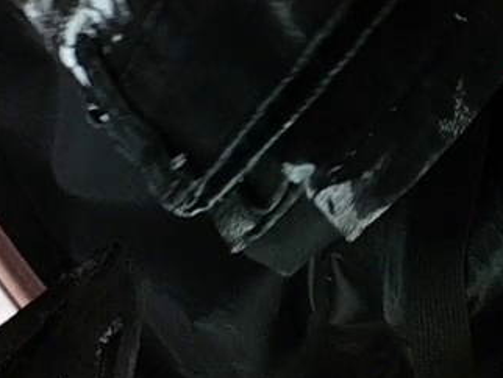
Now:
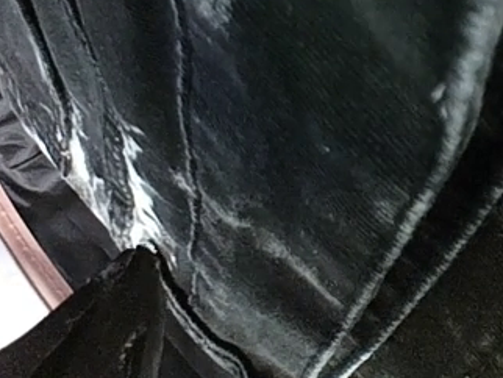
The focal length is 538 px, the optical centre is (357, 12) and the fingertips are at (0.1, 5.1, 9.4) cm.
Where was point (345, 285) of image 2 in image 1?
[323, 6]
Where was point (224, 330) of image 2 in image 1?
[152, 104]
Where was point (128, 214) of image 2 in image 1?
out of view
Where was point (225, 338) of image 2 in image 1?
[151, 113]
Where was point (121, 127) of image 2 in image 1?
out of view
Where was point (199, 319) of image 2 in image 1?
[127, 96]
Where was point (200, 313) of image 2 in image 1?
[131, 89]
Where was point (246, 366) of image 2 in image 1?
[165, 141]
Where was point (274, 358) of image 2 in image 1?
[203, 123]
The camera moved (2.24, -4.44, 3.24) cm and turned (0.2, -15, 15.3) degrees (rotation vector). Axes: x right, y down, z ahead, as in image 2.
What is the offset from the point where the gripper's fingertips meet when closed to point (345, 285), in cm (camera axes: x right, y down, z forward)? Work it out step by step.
Match in image 1: (323, 6)
Lens distortion: too large to triangulate
Estimated depth ~ 7.5 cm
Right of the camera ~ -0.2 cm
Down from the camera ~ 4.2 cm
From the fingertips = (right, down, depth) - fingertips = (-0.2, 4.2, 7.5) - (0.1, 5.1, 9.4) = (-0.3, -0.9, -1.9) cm
Would closing now pinch that exact spot? maybe
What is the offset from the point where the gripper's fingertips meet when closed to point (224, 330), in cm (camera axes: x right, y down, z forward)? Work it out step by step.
Match in image 1: (152, 104)
Lens distortion: too large to triangulate
Estimated depth ~ 11.8 cm
Right of the camera ~ -3.4 cm
Down from the camera ~ 8.1 cm
From the fingertips = (right, down, depth) - fingertips = (-3.4, 8.1, 11.8) - (0.1, 5.1, 9.4) = (-3.5, 3.0, 2.4) cm
Would closing now pinch that exact spot? no
